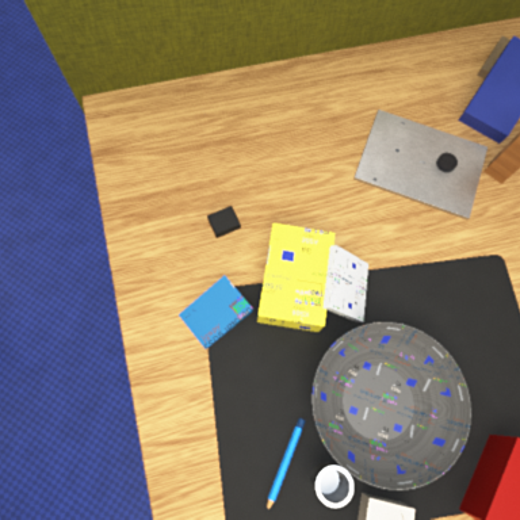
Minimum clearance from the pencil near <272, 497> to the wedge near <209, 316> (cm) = 15.5
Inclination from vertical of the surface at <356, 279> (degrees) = 47
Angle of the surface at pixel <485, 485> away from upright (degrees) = 0
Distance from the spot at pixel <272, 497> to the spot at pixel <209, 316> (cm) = 25.4
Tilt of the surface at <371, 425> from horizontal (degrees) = 0
